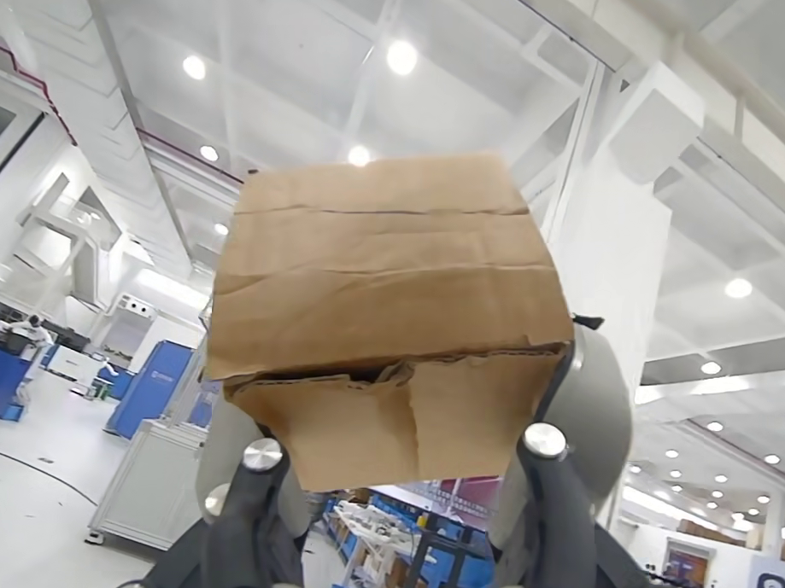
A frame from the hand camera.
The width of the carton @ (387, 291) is 8 centimeters.
